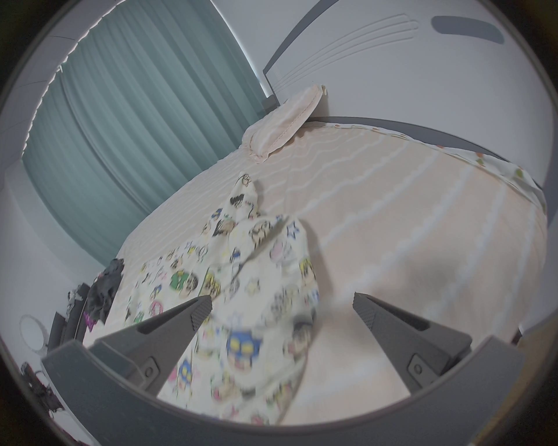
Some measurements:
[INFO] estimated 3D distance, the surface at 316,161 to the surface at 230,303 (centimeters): 36.1
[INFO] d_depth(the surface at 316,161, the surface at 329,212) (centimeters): 13.1
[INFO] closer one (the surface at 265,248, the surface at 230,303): surface at 230,303
